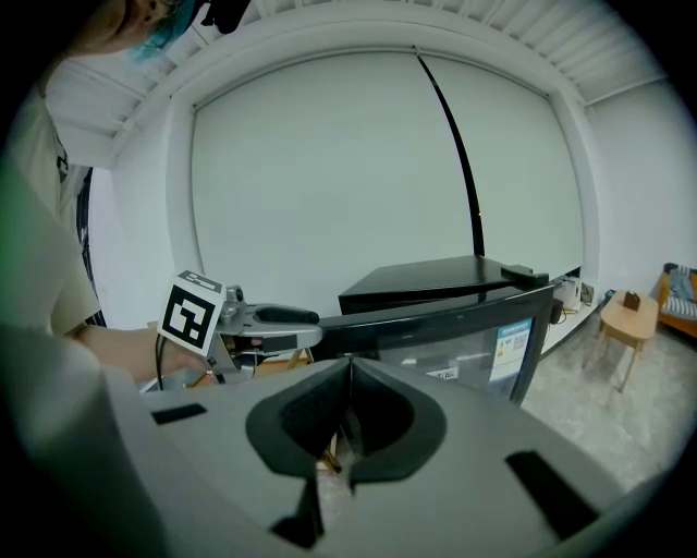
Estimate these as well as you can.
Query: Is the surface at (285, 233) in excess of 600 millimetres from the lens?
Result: yes
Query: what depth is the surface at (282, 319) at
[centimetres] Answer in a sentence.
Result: The distance from the camera to the surface at (282, 319) is 23.9 centimetres.
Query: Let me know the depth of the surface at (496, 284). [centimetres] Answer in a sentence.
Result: The range from the camera to the surface at (496, 284) is 22.7 centimetres.
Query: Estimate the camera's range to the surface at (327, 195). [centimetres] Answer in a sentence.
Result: The distance from the camera to the surface at (327, 195) is 81.8 centimetres.
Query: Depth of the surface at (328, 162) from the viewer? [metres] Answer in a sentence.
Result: In camera coordinates, the surface at (328, 162) has a depth of 0.780 metres.
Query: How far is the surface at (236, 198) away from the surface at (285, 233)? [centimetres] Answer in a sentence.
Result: The distance from the surface at (236, 198) to the surface at (285, 233) is 39.7 centimetres.
